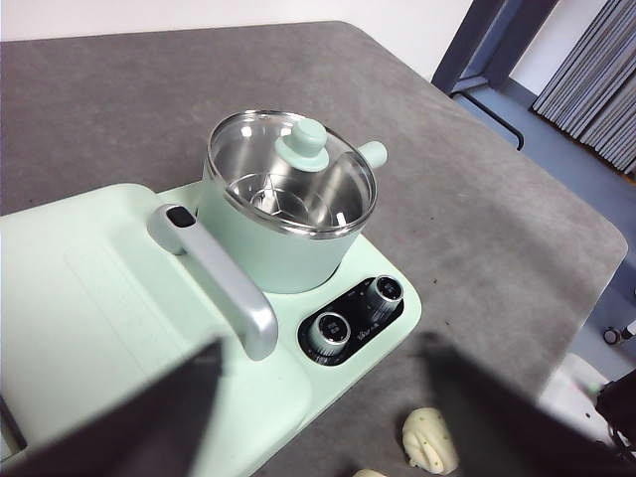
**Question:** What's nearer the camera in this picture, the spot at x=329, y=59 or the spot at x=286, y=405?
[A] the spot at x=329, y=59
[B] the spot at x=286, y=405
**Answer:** B

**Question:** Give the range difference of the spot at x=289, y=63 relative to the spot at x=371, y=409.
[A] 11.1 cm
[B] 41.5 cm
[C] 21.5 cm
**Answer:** B

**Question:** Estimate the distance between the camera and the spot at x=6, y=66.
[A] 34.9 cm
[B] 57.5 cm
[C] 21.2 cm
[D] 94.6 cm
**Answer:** B

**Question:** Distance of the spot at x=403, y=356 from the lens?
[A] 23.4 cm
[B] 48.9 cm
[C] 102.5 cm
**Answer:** B

